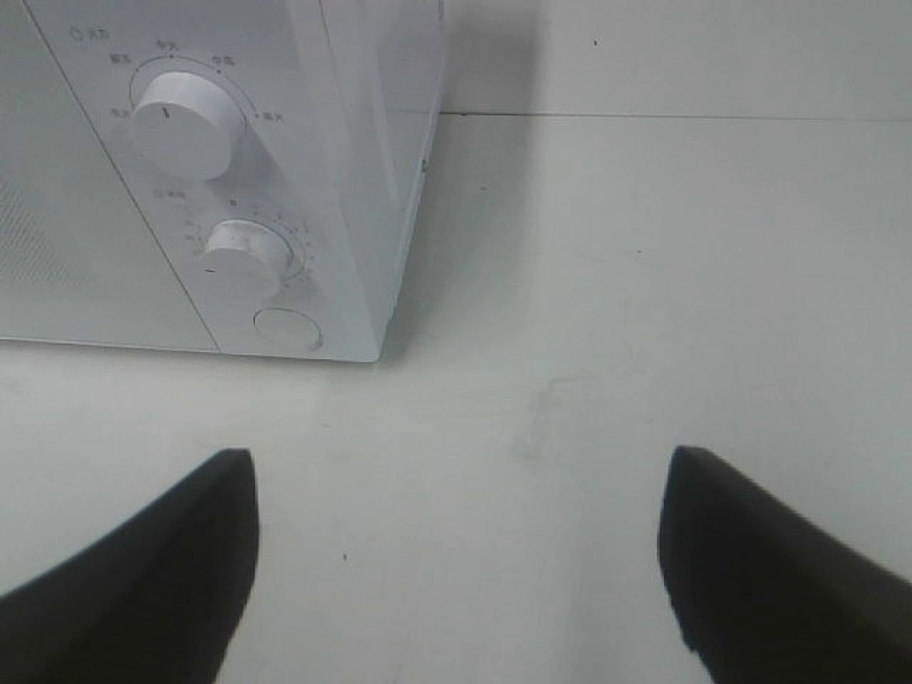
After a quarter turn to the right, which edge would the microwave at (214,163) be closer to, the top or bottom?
top
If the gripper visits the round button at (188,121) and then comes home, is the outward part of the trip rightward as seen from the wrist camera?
no
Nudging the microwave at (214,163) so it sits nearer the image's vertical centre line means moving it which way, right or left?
right
